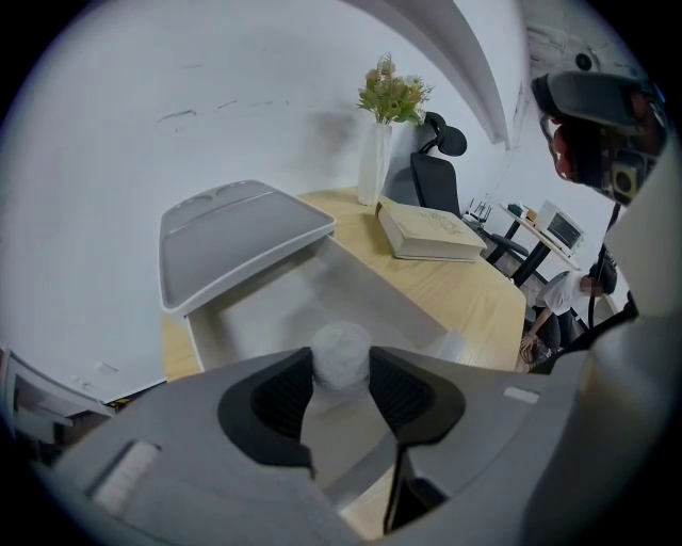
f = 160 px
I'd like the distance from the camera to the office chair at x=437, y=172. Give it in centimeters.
Approximately 63 cm.

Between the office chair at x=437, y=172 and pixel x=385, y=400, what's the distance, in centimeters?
It's about 89 cm.

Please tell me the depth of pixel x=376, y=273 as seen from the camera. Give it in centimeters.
17 cm or so.

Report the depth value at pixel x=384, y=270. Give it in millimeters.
Close to 276 mm.

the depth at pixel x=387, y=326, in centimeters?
I'd say 18 cm.

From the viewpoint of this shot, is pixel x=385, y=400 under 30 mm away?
no

